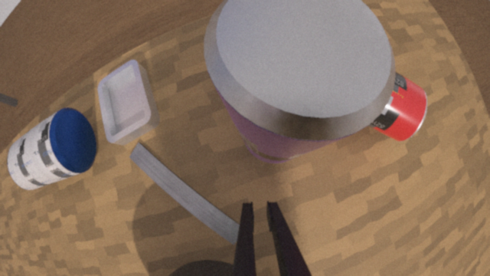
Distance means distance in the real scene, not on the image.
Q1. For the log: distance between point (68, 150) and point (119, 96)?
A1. 0.077 metres

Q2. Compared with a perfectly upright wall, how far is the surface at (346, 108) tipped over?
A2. 90°

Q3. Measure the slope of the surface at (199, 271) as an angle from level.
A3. 84°

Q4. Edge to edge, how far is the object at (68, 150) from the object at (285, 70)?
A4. 0.153 metres

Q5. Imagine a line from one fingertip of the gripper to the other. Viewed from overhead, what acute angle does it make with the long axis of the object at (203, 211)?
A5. 37°

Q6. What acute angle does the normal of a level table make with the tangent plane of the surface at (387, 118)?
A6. 33°

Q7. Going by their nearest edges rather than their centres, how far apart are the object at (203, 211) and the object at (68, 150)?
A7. 0.044 metres

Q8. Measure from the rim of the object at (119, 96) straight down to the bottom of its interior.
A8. 0.012 metres

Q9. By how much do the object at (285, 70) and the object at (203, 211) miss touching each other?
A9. 0.054 metres

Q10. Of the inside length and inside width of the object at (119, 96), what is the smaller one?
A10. 0.042 metres

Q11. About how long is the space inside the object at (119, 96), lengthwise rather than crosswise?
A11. 0.062 metres

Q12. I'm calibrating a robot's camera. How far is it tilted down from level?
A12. 80°

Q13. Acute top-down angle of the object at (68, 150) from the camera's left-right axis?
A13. 15°

